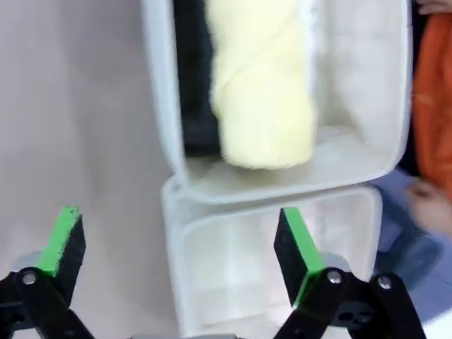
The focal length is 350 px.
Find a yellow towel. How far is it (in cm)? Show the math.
Pixel: (263, 105)
Edge pixels: (212, 37), (301, 27)
Span in pixels = √((301 - 212)² + (37 - 27)²) = 90 px
Real span ≈ 7.2 cm
Distance = focal length × real span / span in pixels = 350 × 7.2 / 90 = 28.0 cm
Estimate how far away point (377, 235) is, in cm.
33.5
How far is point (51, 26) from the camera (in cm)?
34.9
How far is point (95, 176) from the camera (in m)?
0.399
